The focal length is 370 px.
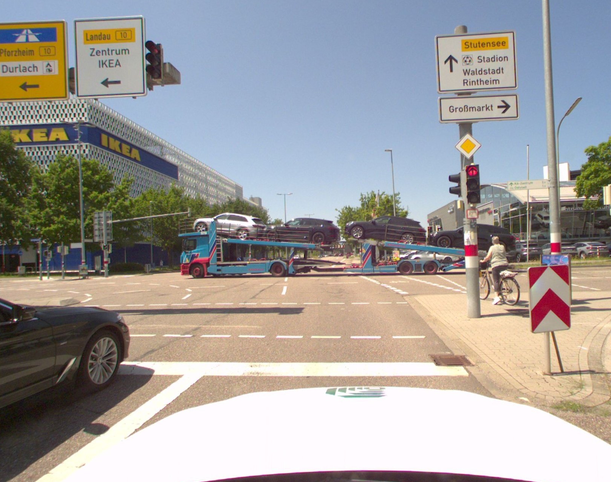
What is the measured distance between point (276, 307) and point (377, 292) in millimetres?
4065

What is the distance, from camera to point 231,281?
19.9m

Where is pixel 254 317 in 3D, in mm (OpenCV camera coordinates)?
(-1118, 1732, 8500)

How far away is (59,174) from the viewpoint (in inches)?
2002

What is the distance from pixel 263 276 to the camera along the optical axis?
24331 mm

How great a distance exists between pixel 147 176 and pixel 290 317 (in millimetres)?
83540

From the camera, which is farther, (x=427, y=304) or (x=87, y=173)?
(x=87, y=173)

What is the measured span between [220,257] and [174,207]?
38074 mm

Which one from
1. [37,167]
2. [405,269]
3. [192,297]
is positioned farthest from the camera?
[37,167]

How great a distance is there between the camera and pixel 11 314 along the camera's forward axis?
3.30 m

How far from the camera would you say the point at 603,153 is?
809 inches

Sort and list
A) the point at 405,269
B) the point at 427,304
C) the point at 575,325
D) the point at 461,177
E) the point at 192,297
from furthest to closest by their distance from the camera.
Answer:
the point at 405,269, the point at 192,297, the point at 427,304, the point at 461,177, the point at 575,325

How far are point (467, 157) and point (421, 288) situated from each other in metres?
6.56

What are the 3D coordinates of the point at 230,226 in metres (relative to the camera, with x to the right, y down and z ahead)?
(-4.57, -0.86, 23.78)

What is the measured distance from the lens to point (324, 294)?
1255cm

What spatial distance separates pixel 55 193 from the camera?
48645 millimetres

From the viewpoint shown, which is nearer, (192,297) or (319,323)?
(319,323)

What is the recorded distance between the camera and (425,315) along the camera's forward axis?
8030mm

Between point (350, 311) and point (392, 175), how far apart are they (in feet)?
81.2

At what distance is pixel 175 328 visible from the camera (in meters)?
7.57

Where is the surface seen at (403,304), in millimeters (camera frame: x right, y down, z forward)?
(2690, 1707, 9696)

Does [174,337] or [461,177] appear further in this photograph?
[461,177]

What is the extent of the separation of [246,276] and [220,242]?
2.71 metres
